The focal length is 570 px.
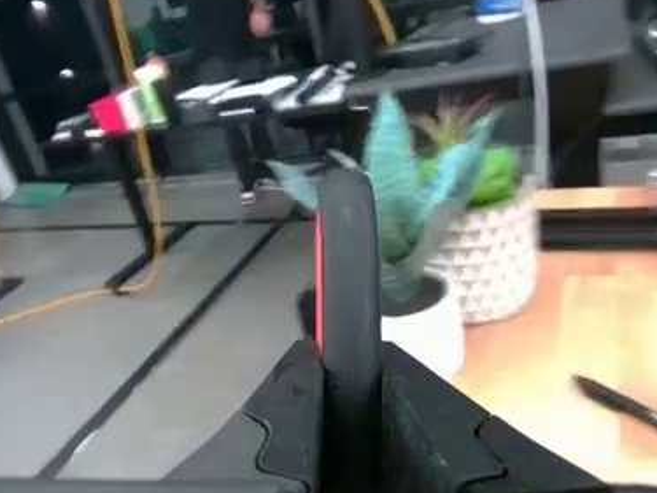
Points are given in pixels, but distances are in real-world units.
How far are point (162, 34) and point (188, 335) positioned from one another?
223.6 centimetres

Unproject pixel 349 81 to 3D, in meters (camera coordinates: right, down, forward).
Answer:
(0.036, -0.311, 1.096)

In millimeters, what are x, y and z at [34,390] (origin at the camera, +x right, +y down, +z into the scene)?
(-1181, 576, 2146)

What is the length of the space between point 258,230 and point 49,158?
7.766 feet

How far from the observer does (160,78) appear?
2.209 metres

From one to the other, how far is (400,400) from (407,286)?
1.475 ft

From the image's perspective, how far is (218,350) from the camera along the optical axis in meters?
2.161

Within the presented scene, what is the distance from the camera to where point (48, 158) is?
4445 millimetres

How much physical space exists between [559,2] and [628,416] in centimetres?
117.3

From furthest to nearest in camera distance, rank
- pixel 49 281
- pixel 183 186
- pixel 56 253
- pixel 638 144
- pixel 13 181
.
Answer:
pixel 13 181 → pixel 183 186 → pixel 56 253 → pixel 49 281 → pixel 638 144

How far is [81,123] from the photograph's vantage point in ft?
7.979

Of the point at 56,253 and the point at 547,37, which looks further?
the point at 56,253

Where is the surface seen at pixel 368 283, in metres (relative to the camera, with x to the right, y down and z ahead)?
(0.007, 0.006, 0.098)

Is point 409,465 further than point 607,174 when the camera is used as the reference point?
No

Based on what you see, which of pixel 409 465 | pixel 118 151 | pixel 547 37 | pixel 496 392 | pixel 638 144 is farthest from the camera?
pixel 118 151

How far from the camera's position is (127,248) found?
3.295 metres

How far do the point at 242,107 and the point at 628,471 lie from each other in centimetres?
190.0

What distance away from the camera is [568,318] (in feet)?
1.888

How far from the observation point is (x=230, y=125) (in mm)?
2129

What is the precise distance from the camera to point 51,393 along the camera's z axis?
6.882 ft

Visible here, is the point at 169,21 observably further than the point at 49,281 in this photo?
Yes

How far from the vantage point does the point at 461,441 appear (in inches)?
2.63

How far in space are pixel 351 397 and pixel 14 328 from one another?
3020 millimetres
